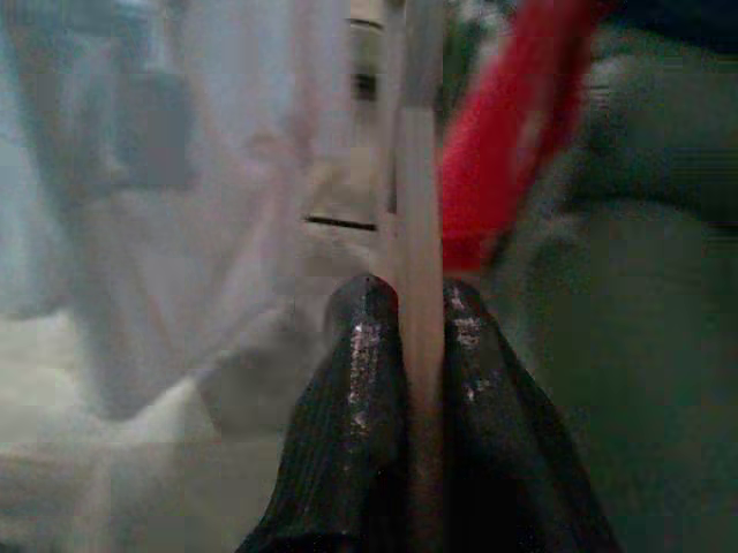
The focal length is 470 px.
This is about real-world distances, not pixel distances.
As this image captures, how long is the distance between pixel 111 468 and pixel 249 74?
0.586 metres

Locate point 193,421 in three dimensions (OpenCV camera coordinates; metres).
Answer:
(-0.285, 0.243, 0.760)

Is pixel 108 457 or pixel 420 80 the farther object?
pixel 108 457

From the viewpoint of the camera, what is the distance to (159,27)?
39.1 centimetres

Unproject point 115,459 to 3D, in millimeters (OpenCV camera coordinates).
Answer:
(-374, 277, 690)

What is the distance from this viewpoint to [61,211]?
41.4 centimetres

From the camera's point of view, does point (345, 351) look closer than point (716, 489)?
Yes

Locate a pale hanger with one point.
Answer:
(418, 207)

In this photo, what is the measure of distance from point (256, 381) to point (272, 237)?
0.285m

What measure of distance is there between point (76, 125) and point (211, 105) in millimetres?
128

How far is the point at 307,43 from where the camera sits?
51.9 centimetres

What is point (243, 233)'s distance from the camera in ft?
2.048

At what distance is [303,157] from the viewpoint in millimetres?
634

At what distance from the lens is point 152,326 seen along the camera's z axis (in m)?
0.575

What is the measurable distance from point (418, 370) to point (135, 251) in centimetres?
50.0

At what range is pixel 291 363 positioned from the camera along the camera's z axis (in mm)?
847

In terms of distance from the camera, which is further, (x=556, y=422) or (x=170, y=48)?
(x=170, y=48)

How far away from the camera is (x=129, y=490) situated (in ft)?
2.172
